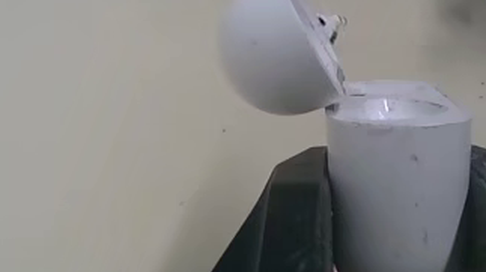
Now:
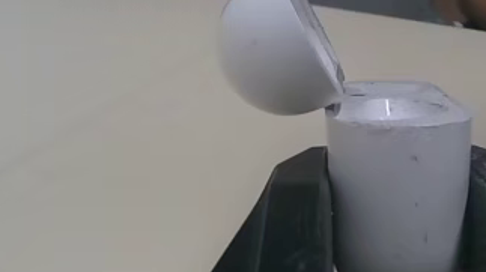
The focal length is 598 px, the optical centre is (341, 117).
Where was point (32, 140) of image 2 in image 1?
out of view
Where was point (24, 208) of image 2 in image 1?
out of view
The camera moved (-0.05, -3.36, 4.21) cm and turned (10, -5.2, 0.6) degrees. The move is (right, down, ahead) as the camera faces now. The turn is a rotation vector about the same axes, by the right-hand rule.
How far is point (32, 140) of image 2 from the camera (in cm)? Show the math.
Match in image 1: out of view, so can't triangulate
Depth by eye ~ 30.6 cm
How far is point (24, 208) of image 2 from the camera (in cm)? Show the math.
Match in image 1: out of view, so can't triangulate
Depth by eye ~ 25.3 cm
